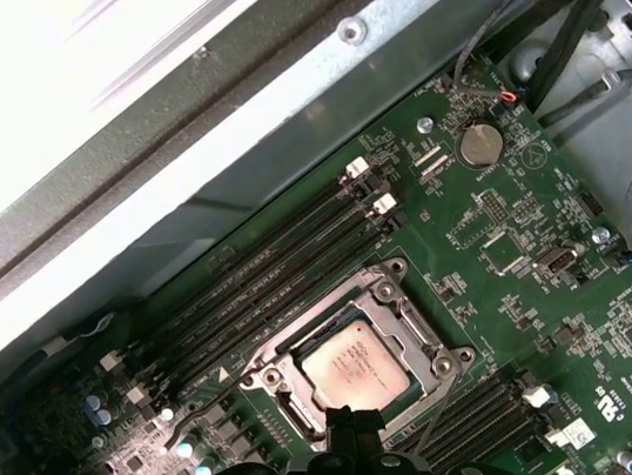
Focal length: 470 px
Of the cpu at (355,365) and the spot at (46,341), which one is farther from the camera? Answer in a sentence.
Depth comparison of the spot at (46,341) and the cpu at (355,365): the farther is the cpu at (355,365).
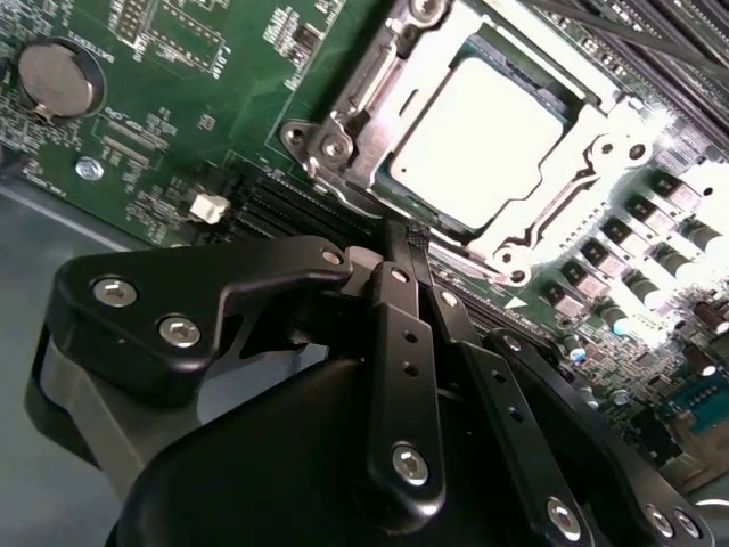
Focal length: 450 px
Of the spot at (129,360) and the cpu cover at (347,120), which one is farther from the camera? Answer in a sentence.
Depth comparison of the cpu cover at (347,120) and the spot at (129,360): the farther is the cpu cover at (347,120).
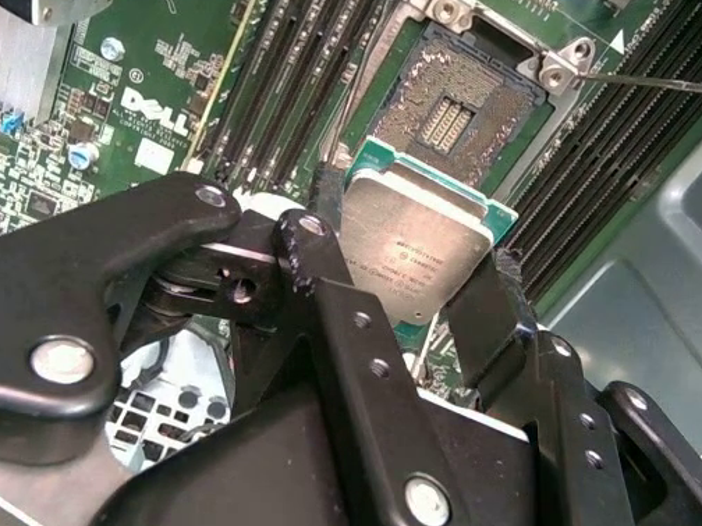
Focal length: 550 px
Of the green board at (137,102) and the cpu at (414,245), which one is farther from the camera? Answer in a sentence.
Depth comparison of the cpu at (414,245) and the green board at (137,102): the farther is the green board.
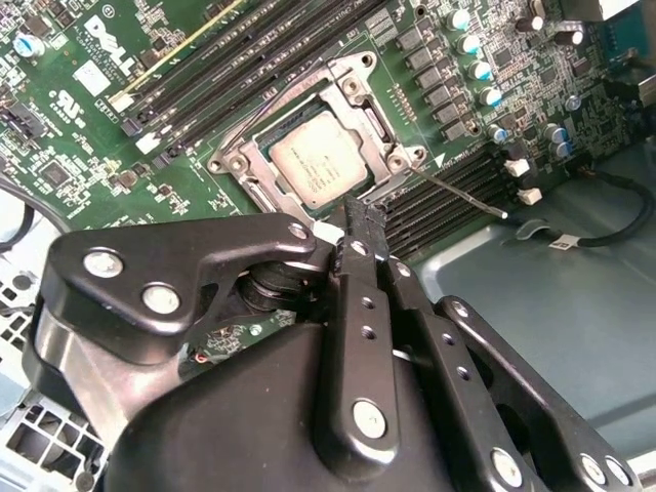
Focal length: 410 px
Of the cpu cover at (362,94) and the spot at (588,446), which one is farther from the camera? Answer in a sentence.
Depth comparison of the spot at (588,446) and the cpu cover at (362,94): the farther is the cpu cover at (362,94).
